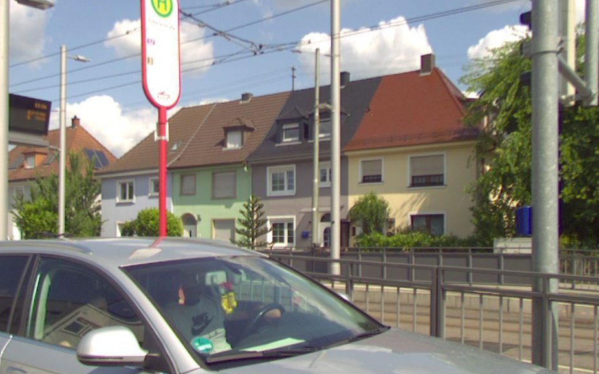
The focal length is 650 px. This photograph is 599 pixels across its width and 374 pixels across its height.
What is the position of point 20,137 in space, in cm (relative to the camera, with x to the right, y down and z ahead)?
(-462, -82, 1019)

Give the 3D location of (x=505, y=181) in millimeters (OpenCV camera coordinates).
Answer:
(7910, -144, 27126)

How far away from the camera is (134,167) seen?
4315 cm

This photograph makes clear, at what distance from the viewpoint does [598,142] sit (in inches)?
1006

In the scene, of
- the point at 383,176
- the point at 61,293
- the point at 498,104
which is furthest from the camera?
the point at 383,176

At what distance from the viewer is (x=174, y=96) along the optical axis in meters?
6.92

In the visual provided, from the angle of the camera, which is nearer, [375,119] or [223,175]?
[375,119]

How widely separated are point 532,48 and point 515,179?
22220 mm

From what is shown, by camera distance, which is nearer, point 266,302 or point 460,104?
point 266,302

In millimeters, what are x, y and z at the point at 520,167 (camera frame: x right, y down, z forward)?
(8212, -665, 26392)

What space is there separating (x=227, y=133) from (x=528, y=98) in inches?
784

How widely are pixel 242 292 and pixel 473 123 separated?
2576cm

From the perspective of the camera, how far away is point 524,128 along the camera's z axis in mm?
26133

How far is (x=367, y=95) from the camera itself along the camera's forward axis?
38861mm

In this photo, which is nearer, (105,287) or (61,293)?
(105,287)

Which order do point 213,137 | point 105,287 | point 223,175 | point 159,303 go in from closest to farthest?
point 105,287
point 159,303
point 223,175
point 213,137

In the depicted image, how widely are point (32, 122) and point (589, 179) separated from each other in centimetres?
2332

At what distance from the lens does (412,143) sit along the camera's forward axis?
33.3m

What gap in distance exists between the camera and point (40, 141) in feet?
34.5

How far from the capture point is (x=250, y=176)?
3844cm

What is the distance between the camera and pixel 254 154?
38.5 meters

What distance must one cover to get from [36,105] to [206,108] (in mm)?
36240

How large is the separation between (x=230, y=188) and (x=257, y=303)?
35.7 metres
